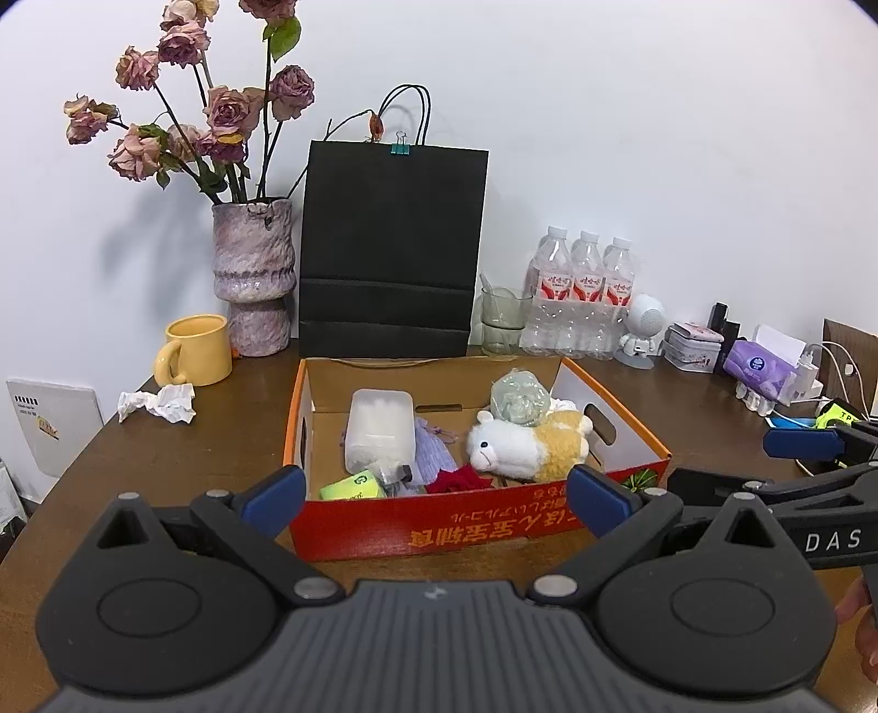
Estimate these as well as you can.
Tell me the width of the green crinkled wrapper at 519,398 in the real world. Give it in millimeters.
65

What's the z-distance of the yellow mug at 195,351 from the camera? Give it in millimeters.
481

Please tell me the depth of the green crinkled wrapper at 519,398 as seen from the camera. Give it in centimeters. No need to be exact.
41

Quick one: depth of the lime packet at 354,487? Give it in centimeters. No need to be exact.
33

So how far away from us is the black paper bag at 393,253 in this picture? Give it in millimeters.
556

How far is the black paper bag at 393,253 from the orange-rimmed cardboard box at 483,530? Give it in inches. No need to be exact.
16

